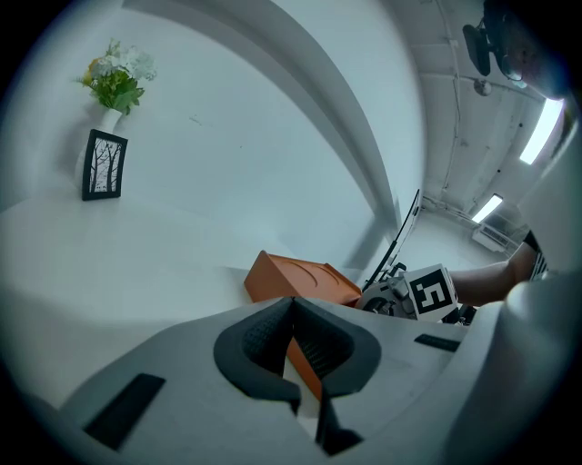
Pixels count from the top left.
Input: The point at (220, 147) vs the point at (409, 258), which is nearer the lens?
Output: Of the point at (409, 258) and the point at (220, 147), the one nearer the lens is the point at (220, 147).
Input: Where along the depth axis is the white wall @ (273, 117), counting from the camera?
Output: The estimated depth of the white wall @ (273, 117) from the camera is 0.542 meters.
